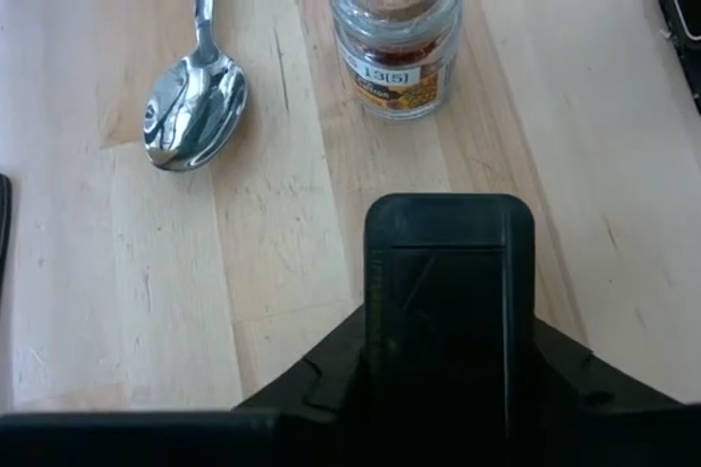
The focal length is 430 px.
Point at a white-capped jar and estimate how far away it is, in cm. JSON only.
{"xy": [396, 34], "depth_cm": 12.0}
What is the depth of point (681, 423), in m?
0.04
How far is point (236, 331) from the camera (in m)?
0.16
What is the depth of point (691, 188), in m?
0.15
